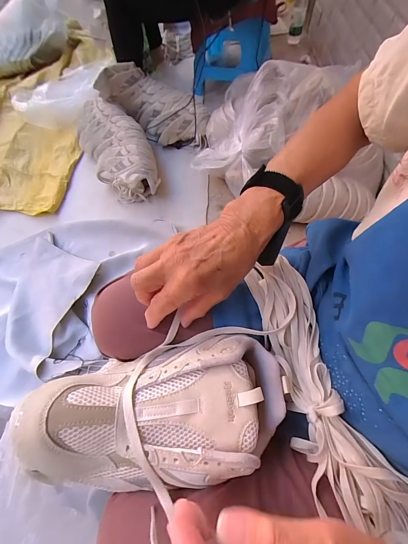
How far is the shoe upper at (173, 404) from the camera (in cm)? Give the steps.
Edge pixels: (15, 453), (283, 388)
Real span ~ 24.3 cm
Span in the image = sqrt((283 - 15)**2 + (453 - 388)**2) = 276 px
Focal length ~ 280 px
Distance = focal length * real span / span in the image = 280 * 24.3 / 276 = 24.7 cm
